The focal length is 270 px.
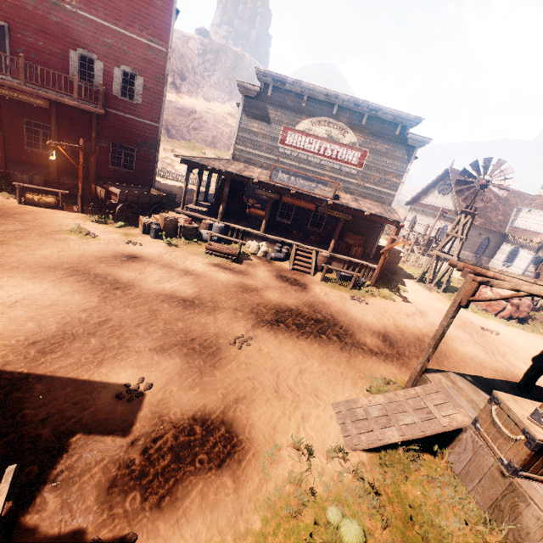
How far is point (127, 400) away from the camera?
4848 mm

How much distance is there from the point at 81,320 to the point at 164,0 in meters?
18.2

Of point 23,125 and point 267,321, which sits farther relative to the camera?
point 23,125

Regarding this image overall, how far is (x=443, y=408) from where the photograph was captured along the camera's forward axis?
5.64m

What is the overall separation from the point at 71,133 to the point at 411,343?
20519mm

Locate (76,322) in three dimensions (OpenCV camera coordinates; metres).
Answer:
(-4.54, 1.20, 6.33)

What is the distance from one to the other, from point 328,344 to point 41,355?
7027 mm

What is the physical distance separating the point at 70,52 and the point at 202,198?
13.6 m

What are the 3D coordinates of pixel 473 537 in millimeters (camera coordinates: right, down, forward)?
(3200, 4206, 4293)

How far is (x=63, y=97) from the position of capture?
12500mm

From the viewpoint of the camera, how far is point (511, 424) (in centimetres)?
457

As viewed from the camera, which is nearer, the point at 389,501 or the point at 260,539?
the point at 260,539

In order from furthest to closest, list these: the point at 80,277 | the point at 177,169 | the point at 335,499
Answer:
the point at 177,169, the point at 80,277, the point at 335,499

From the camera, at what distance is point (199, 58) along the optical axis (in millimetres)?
65562

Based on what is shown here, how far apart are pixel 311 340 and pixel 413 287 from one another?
10960 mm

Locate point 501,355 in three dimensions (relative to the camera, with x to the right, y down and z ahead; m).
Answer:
(9.47, 3.45, 11.20)

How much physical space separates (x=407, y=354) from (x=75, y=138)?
20224 mm

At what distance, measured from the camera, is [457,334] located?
12008 mm

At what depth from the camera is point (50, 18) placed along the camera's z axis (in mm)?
13438

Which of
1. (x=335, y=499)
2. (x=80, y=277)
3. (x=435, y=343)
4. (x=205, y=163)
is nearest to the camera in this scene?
(x=335, y=499)

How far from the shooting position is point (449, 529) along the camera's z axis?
426 centimetres

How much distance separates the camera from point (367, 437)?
532 centimetres

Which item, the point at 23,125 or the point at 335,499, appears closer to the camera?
the point at 335,499
